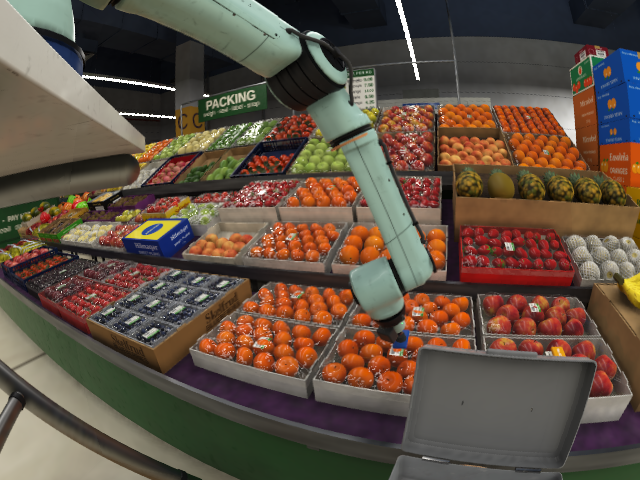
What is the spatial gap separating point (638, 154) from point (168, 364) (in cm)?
225.5

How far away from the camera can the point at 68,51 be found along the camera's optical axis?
0.507 ft

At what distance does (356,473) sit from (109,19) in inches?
350.12

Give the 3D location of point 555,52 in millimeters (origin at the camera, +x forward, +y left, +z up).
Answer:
(6134, -6547, 5213)

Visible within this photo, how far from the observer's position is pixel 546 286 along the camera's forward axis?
34.12 inches

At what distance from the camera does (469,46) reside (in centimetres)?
709.4

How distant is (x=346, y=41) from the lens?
27.290 ft

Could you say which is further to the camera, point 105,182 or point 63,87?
point 105,182

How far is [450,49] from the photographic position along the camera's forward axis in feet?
24.023

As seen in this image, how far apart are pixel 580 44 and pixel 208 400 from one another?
10896 mm

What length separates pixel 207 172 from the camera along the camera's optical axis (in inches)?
90.05

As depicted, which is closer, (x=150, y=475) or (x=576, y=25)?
(x=150, y=475)

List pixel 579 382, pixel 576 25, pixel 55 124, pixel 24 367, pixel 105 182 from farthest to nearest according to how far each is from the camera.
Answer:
pixel 576 25 → pixel 24 367 → pixel 105 182 → pixel 579 382 → pixel 55 124

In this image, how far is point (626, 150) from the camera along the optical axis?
1.097m

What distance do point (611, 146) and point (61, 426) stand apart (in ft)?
8.311

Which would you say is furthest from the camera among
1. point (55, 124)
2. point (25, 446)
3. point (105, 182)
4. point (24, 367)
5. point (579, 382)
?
point (24, 367)

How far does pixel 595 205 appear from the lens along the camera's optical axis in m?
0.923

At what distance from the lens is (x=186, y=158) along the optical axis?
2735 mm

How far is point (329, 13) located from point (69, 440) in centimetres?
1088.1

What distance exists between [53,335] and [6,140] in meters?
1.565

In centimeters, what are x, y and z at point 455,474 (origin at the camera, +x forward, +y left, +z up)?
(34.4, -19.4, -33.5)

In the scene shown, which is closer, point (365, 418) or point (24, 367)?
point (365, 418)

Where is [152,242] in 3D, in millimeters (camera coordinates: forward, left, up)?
(1468, 845, -13)
